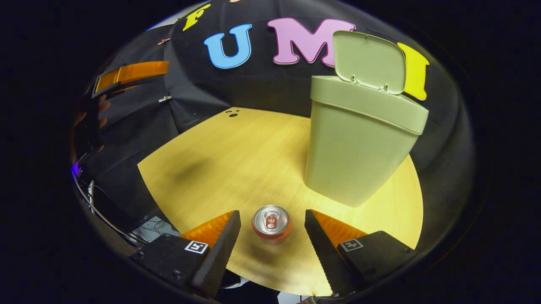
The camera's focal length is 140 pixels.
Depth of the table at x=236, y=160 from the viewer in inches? 17.0
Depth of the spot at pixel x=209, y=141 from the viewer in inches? 21.2
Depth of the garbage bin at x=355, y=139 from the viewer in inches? 7.1
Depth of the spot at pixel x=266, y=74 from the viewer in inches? 20.4
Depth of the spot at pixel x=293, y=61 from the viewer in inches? 15.9
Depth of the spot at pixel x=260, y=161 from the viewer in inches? 16.6
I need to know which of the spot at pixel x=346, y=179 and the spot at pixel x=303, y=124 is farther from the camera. spot at pixel x=303, y=124
